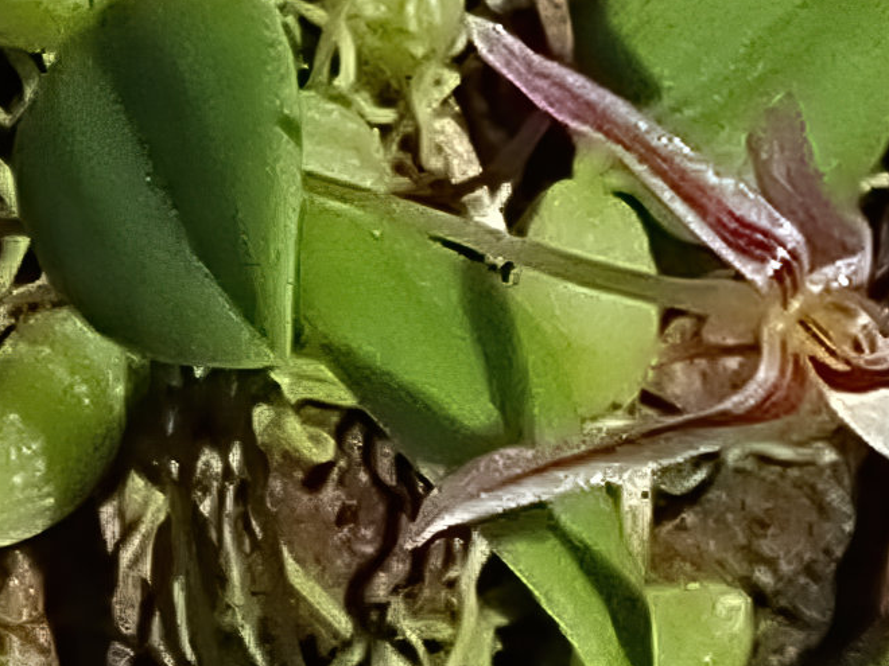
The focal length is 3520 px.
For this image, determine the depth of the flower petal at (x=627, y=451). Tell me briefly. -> The camera sees the flower petal at (x=627, y=451) at a depth of 10.5 centimetres.
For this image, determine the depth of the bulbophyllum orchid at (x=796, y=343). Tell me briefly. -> The camera sees the bulbophyllum orchid at (x=796, y=343) at a depth of 10.6 centimetres.
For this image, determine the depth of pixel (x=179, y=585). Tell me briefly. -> The camera sees pixel (x=179, y=585) at a depth of 12.8 centimetres.
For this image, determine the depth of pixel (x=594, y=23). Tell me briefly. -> The camera sees pixel (x=594, y=23) at a depth of 12.7 centimetres.
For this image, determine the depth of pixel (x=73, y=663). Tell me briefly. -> The camera sees pixel (x=73, y=663) at a depth of 13.0 centimetres.
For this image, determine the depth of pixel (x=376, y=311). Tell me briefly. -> The camera sees pixel (x=376, y=311) at a depth of 11.3 centimetres.
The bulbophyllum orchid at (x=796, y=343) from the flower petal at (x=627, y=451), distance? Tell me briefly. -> The bulbophyllum orchid at (x=796, y=343) and the flower petal at (x=627, y=451) are 0.6 centimetres apart.
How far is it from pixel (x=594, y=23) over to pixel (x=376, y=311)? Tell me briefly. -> A straight line from pixel (x=594, y=23) to pixel (x=376, y=311) would be 1.8 centimetres long.
